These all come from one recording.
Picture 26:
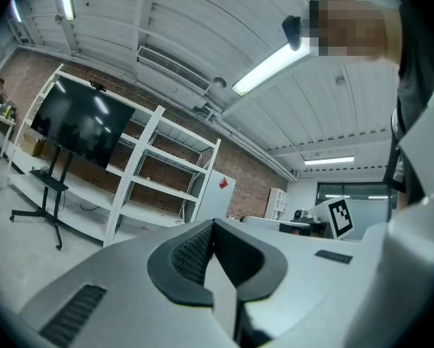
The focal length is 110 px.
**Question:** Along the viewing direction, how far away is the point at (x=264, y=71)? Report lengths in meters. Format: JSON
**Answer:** {"value_m": 0.91}

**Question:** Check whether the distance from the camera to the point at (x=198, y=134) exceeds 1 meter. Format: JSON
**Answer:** {"value": true}

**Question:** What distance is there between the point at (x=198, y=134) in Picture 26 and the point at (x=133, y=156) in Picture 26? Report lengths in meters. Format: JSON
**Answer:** {"value_m": 1.40}

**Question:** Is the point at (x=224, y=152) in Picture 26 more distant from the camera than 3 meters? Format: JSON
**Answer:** {"value": false}

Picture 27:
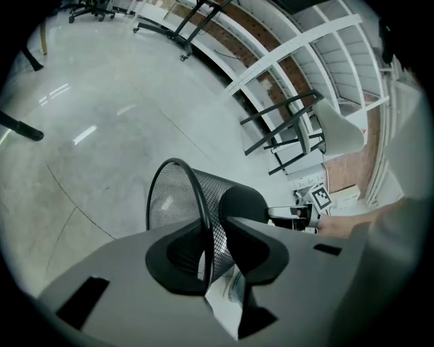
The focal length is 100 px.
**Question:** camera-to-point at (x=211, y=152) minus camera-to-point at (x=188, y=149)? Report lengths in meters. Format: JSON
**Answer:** {"value_m": 0.08}

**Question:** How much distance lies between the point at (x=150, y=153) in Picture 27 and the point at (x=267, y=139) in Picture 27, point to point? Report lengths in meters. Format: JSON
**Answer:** {"value_m": 0.63}

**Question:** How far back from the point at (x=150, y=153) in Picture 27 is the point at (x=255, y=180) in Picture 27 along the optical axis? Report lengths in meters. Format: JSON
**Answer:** {"value_m": 0.40}

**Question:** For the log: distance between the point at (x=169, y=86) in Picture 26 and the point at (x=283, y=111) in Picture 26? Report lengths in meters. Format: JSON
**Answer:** {"value_m": 2.03}

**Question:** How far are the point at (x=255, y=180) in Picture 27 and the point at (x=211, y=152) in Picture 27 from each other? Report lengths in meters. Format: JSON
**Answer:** {"value_m": 0.39}

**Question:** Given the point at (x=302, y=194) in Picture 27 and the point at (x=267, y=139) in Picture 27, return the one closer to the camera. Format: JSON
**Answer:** {"value": "point at (x=267, y=139) in Picture 27"}

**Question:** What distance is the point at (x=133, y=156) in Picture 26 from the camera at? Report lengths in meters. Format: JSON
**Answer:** {"value_m": 1.12}

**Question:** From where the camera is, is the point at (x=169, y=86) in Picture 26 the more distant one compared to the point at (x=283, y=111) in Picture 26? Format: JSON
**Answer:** {"value": false}

